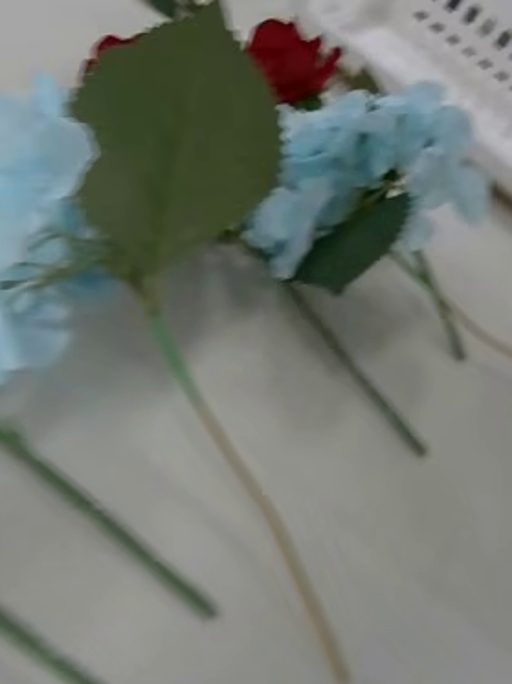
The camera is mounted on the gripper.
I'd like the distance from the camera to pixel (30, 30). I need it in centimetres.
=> 52.6
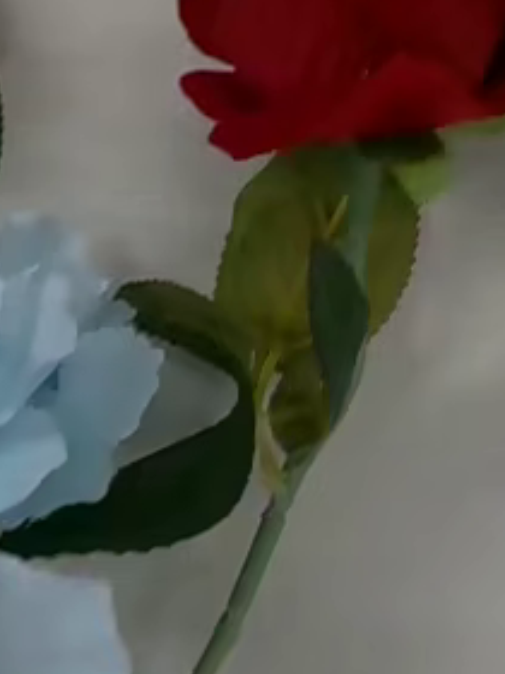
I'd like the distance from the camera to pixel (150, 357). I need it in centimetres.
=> 21.6
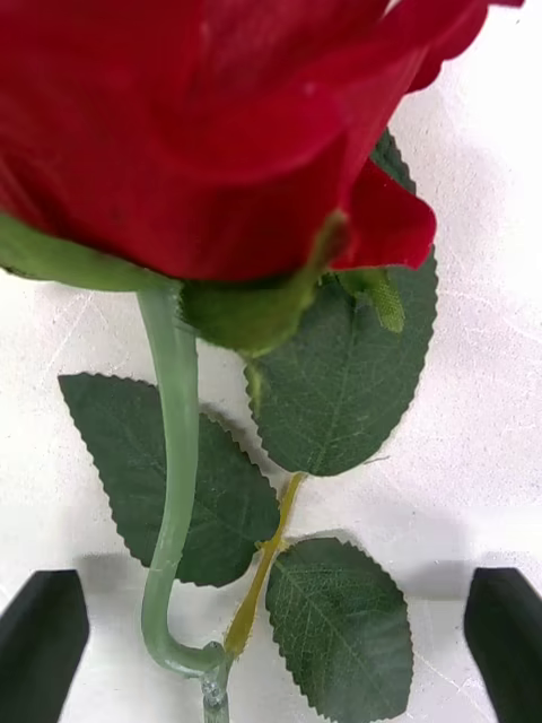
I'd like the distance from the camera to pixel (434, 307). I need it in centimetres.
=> 9.2
